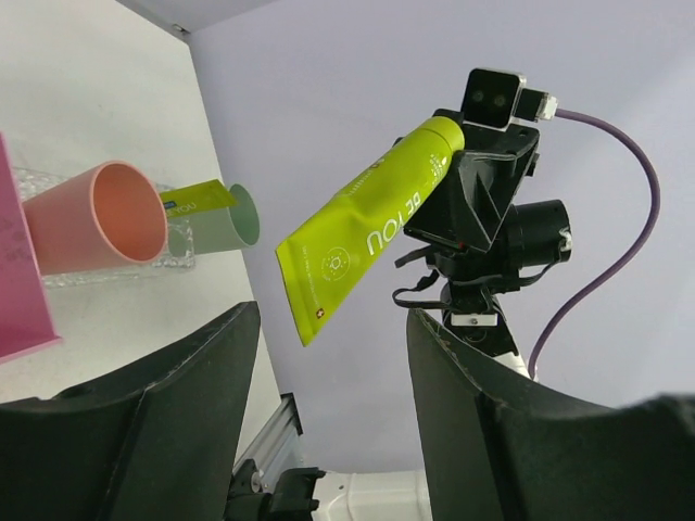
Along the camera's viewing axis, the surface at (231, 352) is 4.6 inches out.
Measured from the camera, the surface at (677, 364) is 28.6 inches away.
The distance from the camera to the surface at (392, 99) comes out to 29.6 inches.
